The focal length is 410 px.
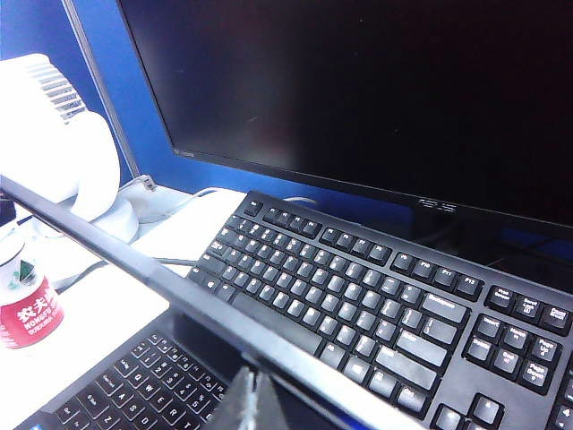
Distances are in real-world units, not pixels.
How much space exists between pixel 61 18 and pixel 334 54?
71.3cm

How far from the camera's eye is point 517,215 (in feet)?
0.919

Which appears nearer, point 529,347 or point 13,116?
point 529,347

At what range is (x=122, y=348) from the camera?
0.399 m

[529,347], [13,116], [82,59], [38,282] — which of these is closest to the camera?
[529,347]

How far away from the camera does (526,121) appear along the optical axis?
0.242 metres

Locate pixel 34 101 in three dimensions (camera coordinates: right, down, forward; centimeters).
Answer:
(-35.1, -15.3, 55.7)

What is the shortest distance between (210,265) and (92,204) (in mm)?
303

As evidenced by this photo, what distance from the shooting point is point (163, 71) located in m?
0.419

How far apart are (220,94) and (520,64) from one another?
25.4 centimetres

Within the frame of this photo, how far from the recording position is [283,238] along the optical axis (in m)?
0.450

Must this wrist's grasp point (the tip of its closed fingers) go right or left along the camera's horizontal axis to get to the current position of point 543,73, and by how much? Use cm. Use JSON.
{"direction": "right", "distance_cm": 14.6}

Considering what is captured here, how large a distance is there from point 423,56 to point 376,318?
0.216 metres

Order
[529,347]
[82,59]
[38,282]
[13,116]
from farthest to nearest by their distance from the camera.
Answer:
[82,59], [13,116], [38,282], [529,347]

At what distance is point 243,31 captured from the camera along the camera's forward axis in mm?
329

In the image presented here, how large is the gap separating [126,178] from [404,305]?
0.764 metres

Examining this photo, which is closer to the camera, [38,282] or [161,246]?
[38,282]

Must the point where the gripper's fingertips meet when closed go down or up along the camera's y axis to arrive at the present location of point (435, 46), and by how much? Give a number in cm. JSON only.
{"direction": "up", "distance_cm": 13.8}

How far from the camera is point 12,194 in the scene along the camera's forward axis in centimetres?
19.6

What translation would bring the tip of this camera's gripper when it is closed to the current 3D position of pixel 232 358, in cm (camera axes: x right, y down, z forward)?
(-4.5, 9.4, 27.2)

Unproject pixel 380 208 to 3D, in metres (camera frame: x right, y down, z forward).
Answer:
(0.109, -0.007, 0.502)

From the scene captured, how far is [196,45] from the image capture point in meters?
0.369

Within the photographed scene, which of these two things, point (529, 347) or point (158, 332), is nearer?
point (529, 347)

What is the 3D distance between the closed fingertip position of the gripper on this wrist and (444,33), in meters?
0.226

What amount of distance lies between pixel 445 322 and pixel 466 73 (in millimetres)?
198

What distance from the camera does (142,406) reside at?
1.117 feet

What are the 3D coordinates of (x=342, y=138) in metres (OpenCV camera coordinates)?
(0.041, -0.061, 0.330)
